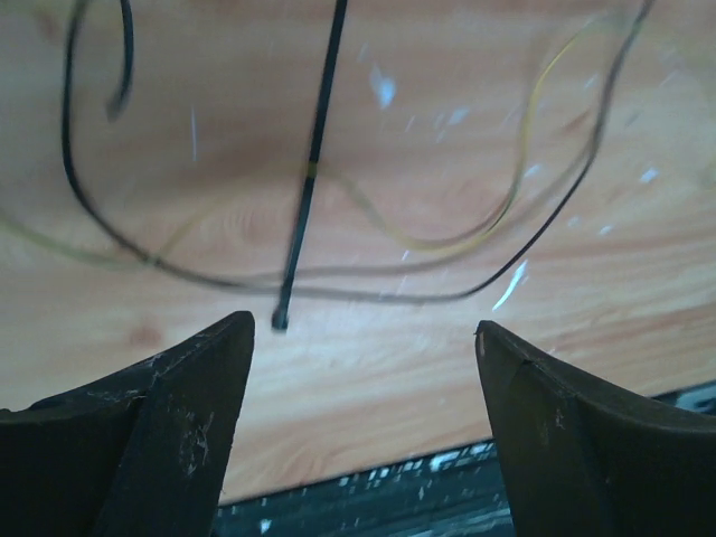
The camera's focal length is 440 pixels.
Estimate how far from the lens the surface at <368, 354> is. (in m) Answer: Estimated at 0.259 m.
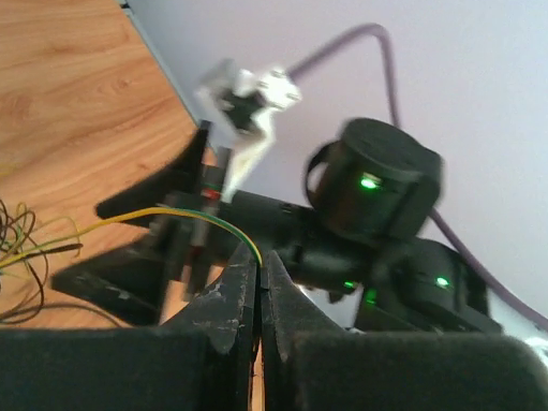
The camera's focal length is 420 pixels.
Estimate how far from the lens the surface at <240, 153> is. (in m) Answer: Estimated at 0.250 m.
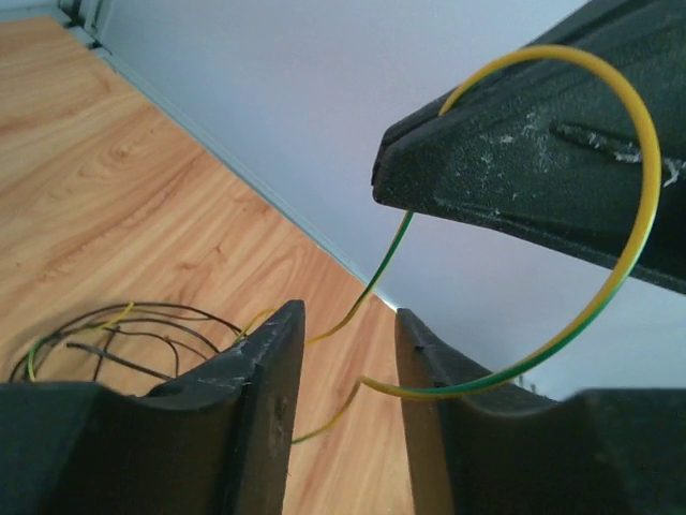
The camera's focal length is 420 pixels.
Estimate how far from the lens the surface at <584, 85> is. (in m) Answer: Estimated at 0.074 m.
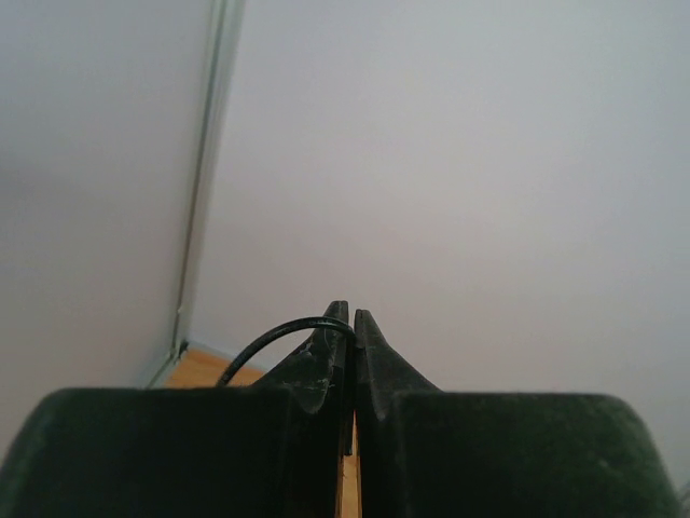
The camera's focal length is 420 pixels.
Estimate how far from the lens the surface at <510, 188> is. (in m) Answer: Estimated at 0.684 m.
